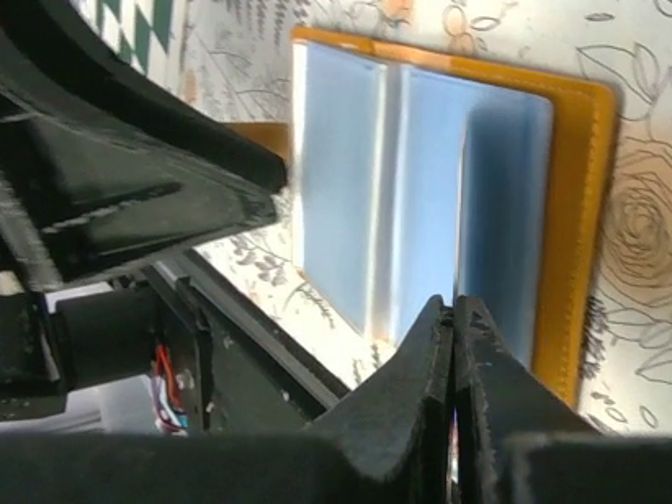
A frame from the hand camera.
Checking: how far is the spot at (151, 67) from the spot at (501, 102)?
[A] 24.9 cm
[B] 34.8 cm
B
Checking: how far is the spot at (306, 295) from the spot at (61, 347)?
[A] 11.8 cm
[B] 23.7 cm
B
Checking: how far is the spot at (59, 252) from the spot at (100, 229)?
1.5 cm
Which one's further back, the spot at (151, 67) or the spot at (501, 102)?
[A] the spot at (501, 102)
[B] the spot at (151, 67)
B
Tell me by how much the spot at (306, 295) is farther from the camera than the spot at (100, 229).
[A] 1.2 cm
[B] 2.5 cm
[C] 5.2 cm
C
